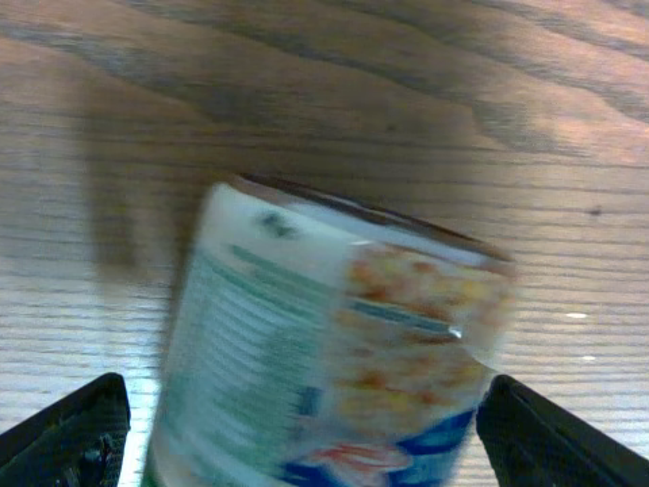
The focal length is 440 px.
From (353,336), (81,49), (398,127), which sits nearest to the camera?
(353,336)

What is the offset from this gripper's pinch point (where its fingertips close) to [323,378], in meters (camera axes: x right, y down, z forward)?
(0.006, -0.010, -0.016)

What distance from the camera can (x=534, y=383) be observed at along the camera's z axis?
0.509 feet

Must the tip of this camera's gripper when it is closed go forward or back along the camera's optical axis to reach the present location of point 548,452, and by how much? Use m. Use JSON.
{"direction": "back", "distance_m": 0.021}

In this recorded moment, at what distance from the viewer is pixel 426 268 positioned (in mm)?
81

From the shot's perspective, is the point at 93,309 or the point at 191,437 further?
the point at 93,309

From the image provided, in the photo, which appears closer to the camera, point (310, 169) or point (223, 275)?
point (223, 275)

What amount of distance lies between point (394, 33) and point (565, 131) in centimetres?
6.3

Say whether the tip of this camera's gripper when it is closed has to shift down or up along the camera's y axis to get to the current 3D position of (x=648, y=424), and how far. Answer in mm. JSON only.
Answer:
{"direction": "down", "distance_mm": 34}

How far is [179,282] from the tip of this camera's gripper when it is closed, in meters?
0.050

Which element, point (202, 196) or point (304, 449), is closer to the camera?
point (304, 449)

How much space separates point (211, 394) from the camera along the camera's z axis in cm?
8.4

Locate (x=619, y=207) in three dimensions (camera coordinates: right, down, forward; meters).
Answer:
(0.097, -0.012, 0.148)

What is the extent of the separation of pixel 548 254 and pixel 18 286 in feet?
0.519

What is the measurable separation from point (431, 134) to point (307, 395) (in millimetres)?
85

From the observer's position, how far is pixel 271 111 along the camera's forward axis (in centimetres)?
11.8

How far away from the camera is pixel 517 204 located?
0.140 meters

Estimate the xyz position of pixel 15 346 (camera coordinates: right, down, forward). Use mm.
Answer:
(-85, 28, 115)

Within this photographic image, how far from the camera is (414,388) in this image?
0.082m

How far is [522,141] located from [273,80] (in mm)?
77

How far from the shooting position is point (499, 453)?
0.091 meters

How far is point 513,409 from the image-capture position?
0.279ft

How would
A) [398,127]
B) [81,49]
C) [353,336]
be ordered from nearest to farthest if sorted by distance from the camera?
1. [353,336]
2. [81,49]
3. [398,127]

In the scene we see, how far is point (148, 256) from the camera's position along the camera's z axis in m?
0.118

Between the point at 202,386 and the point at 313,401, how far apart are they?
23mm

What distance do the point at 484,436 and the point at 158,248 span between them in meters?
0.093

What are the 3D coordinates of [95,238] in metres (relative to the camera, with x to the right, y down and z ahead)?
(-0.062, -0.001, 0.114)
